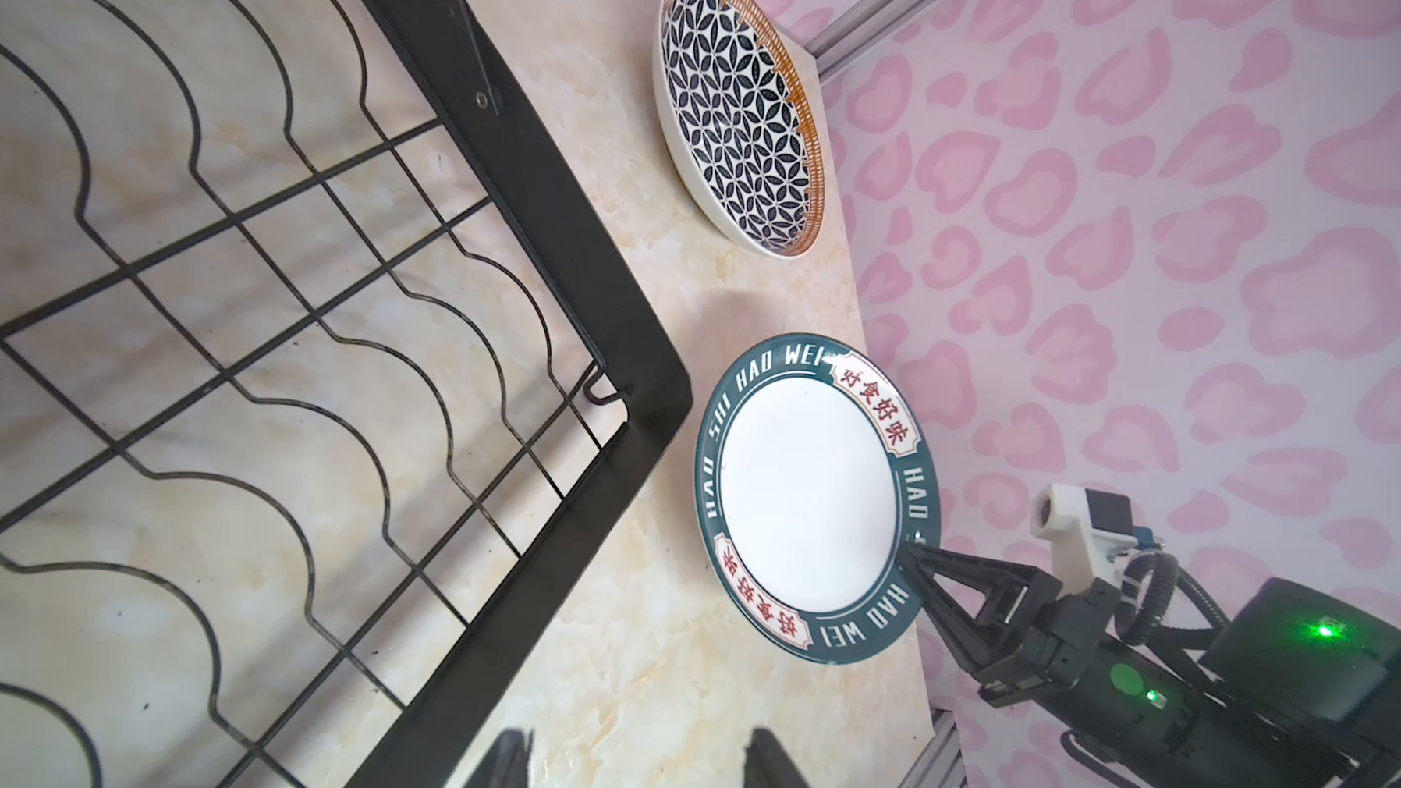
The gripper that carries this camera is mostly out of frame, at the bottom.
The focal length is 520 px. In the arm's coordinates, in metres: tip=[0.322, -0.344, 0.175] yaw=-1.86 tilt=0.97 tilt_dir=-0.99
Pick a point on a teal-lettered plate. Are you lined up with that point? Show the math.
Teal-lettered plate: pixel (802, 494)
Going straight down, the gripper lands at: (369, 663)
Error right in the picture: about 0.245 m
Error up in the picture: about 0.081 m
Picture right, in the arm's axes = (cos(yaw), sin(yaw)) = (cos(-1.86), sin(-1.86)) = (-0.285, -0.958)
Picture up, in the arm's axes = (-sin(yaw), cos(yaw)) = (0.958, -0.285)
Move = error right * picture right + error up * picture up = 0.245 * (-0.285, -0.958) + 0.081 * (0.958, -0.285) = (0.008, -0.258) m
Goal = tip + move = (0.322, -0.344) + (0.008, -0.258) = (0.330, -0.602) m
Length of the move = sqrt(0.008^2 + (-0.258)^2) = 0.258 m
Lined up (within 0.02 m)? 0.258 >= 0.02, so no
